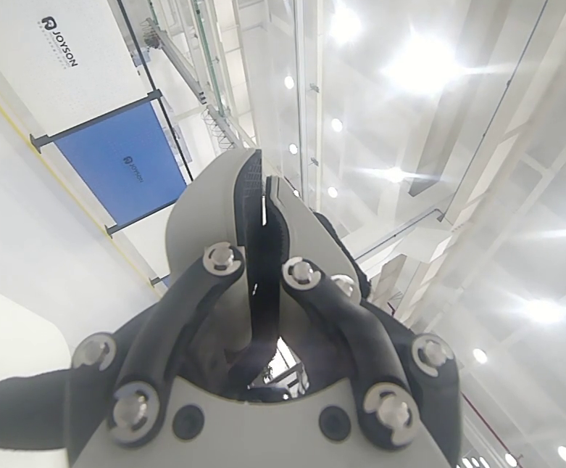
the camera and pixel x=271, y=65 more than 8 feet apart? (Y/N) Y
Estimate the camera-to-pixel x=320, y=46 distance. 15.5 feet
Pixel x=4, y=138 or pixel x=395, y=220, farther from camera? pixel x=395, y=220
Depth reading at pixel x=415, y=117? 14.5 feet
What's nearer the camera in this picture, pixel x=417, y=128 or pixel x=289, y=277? pixel x=289, y=277
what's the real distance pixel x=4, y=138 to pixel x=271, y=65 15.3 feet
